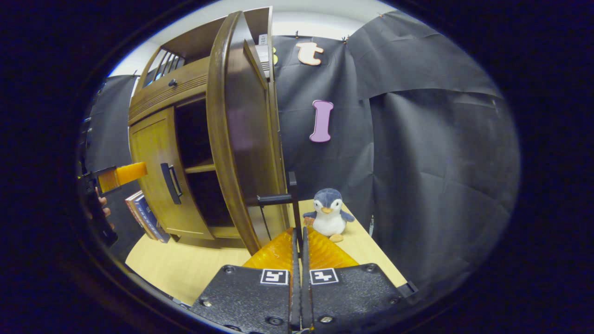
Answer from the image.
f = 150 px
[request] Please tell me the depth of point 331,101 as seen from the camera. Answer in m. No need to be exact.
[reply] Around 0.85 meters.
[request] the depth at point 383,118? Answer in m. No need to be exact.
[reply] Approximately 0.65 meters.
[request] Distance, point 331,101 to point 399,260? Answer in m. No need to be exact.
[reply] I get 1.18 meters.
